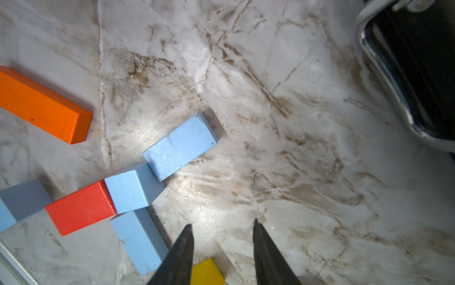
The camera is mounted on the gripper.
1. The yellow cube sits on which side of the fingers, left or right?
Left
2. gripper axis vs the red bar @ (86,207): inside 50 mm? Yes or no?
No
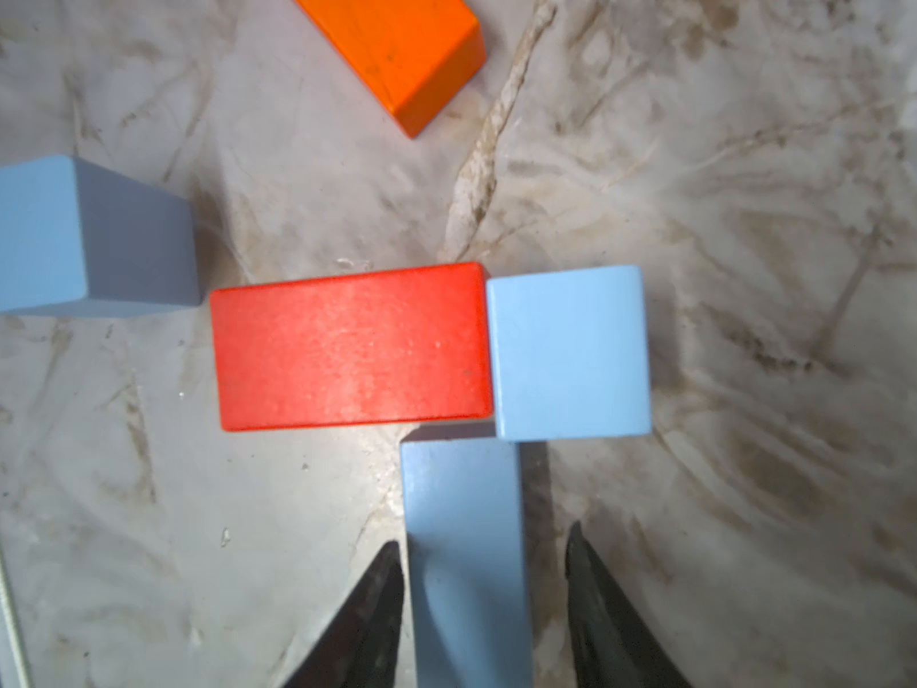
3. The blue cube @ (569,323) sits on which side of the fingers, left or right?
Right
